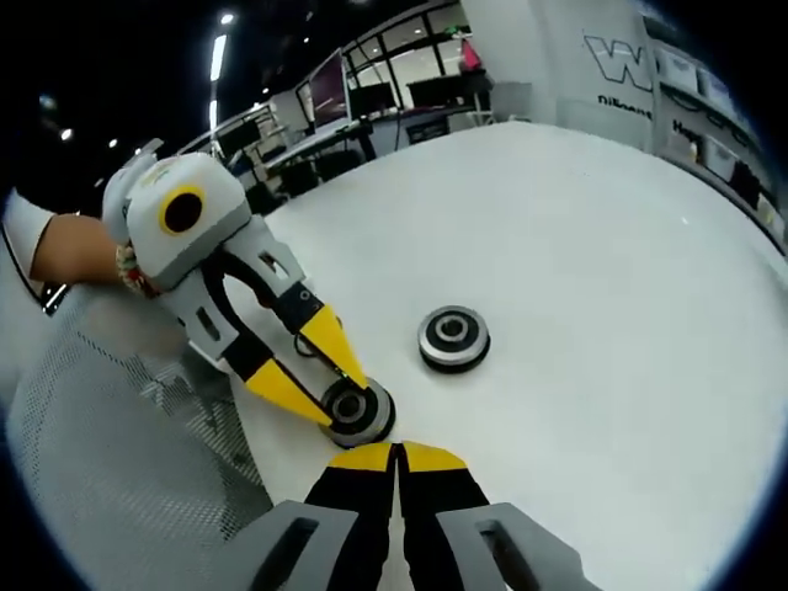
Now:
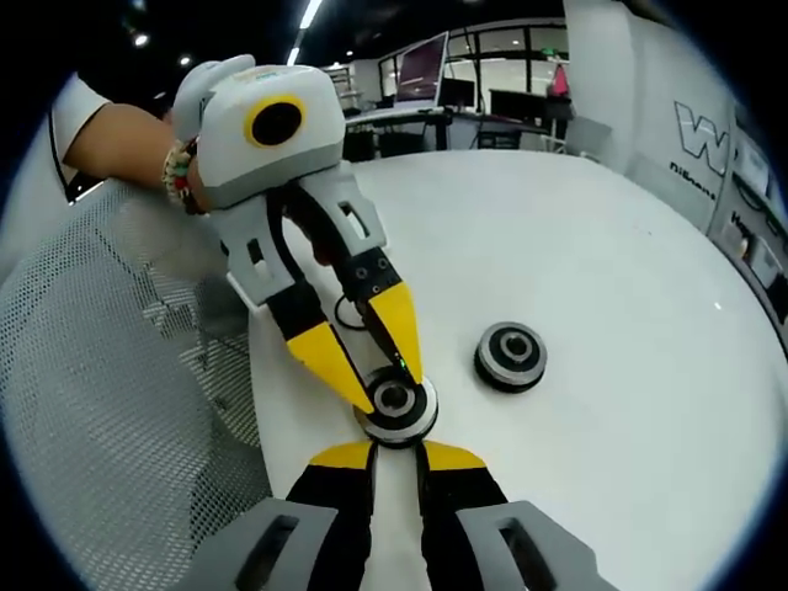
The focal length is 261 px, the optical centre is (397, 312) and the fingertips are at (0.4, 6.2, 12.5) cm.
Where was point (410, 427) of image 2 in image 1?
[368, 428]
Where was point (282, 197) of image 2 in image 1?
[215, 263]
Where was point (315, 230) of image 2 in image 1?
[250, 282]
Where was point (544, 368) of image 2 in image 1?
[489, 340]
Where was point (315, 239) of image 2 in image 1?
[254, 289]
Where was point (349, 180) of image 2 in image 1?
[263, 231]
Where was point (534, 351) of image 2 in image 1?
[472, 328]
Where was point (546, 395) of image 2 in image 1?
[495, 366]
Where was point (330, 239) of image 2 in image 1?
[260, 287]
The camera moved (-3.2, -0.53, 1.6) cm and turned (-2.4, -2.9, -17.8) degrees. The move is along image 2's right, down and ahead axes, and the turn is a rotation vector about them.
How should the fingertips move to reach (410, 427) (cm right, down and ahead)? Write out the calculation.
Match in image 1: (368, 428)
Lens distortion: too large to triangulate
Depth ≈ 11.3 cm
Right of the camera ≈ 0.6 cm
Down from the camera ≈ 5.3 cm
Offset = (right, down, depth) - fingertips = (0.6, 5.3, 11.3) - (0.4, 6.2, 12.5) = (0.2, -0.9, -1.2) cm
Between the fingers? yes
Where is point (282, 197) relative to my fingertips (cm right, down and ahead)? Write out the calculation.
Match in image 1: (215, 263)
Lens distortion: too large to triangulate
Depth ≈ 13.1 cm
Right of the camera ≈ -6.7 cm
Down from the camera ≈ -6.7 cm
Offset = (right, down, depth) - fingertips = (-6.7, -6.7, 13.1) - (0.4, 6.2, 12.5) = (-7.1, -12.9, 0.6) cm
Between the fingers? no
